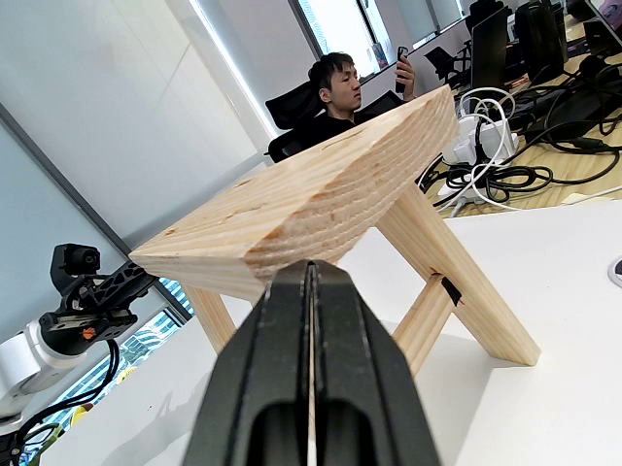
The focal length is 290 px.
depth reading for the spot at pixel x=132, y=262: 0.278 meters.
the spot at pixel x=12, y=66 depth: 1.188 meters.
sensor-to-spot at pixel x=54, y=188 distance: 1.279 meters.
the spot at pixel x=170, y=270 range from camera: 0.191 meters.
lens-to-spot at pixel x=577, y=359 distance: 0.227 meters.
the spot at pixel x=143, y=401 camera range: 0.522 meters.
